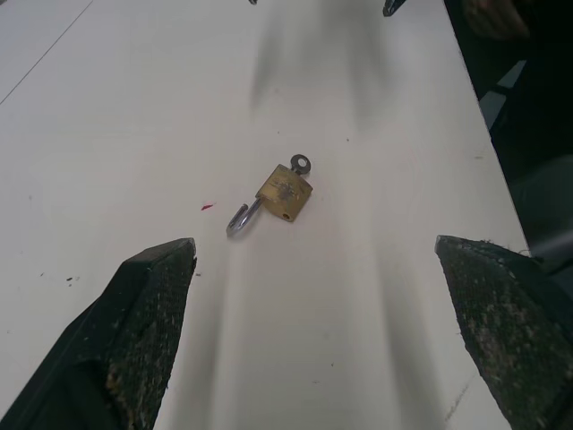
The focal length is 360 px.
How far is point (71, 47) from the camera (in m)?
0.352
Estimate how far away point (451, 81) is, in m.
0.248
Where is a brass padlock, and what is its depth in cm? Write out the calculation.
Pixel: (285, 192)
Edge pixels: (260, 189), (293, 219)
Apparent size = √((293 - 260)² + (219 - 189)²) = 45 px
True size ≈ 2.4 cm
Depth = focal length × true size / apparent size = 360 × 2.4 / 45 = 19.2 cm
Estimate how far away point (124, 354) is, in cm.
6.1
